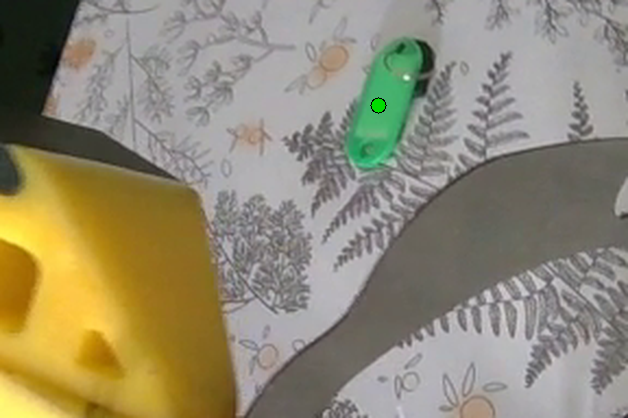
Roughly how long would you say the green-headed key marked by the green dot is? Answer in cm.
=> 5.0 cm
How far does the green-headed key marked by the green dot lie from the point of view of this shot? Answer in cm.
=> 30.6 cm
